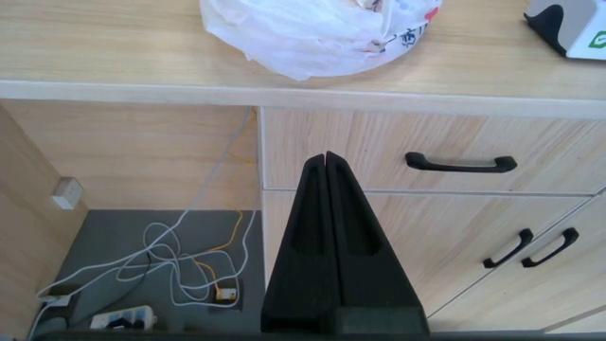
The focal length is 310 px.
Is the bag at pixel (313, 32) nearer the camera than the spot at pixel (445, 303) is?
yes
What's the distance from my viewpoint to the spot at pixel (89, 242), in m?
I'd estimate 1.121 meters.
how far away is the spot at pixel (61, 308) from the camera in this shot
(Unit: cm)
Somewhere near 99.4 centimeters.
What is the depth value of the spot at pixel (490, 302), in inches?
That's 29.5 inches.
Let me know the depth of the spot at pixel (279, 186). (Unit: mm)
Depth: 377 millimeters.
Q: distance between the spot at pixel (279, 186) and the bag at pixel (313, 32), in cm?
Looks like 18.1 centimeters.
